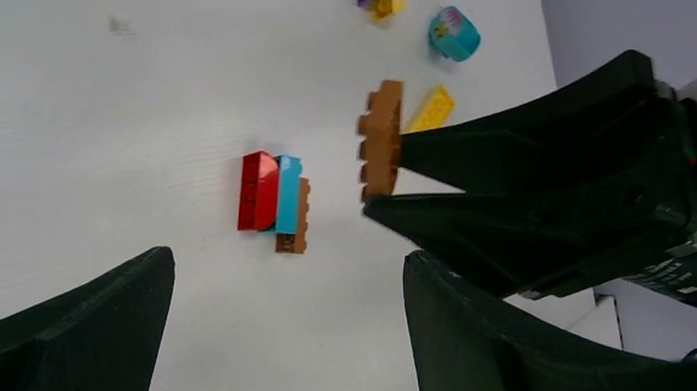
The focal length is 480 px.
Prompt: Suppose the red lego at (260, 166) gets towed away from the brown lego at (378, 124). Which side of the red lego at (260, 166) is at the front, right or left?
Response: left

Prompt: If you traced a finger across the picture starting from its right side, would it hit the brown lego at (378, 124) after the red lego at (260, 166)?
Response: no

